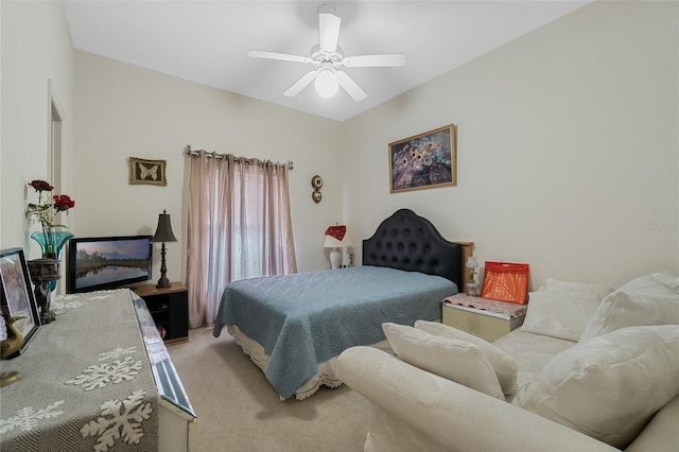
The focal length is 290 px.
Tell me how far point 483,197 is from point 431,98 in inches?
51.9

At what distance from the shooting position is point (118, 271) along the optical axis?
276cm

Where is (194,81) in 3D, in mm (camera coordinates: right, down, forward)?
(-1671, -1671, 3326)

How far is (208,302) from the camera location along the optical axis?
339 centimetres

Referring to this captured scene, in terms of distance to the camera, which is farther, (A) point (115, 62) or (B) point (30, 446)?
(A) point (115, 62)

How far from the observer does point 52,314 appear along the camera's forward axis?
3.92 ft

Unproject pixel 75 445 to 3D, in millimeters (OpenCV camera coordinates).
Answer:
(-514, 427, 562)

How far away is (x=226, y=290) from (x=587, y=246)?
306 centimetres

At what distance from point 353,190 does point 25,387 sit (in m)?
4.00

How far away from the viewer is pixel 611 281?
2.08 meters

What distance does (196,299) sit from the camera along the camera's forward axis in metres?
3.30

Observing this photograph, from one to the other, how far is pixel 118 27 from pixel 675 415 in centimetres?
382

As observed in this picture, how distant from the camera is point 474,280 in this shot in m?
2.80

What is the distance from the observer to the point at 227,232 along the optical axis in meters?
3.50

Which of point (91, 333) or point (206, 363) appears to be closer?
point (91, 333)

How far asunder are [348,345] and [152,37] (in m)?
3.10

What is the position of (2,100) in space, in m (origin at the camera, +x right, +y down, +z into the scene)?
(-1.17, -0.44, 1.00)

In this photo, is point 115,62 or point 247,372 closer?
point 247,372

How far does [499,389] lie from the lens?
3.07ft

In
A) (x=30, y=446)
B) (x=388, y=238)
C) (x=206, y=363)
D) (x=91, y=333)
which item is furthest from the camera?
(x=388, y=238)

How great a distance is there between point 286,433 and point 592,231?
2533mm

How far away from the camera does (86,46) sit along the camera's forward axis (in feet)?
8.83

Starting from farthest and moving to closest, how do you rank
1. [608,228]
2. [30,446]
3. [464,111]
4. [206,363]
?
[464,111] → [206,363] → [608,228] → [30,446]
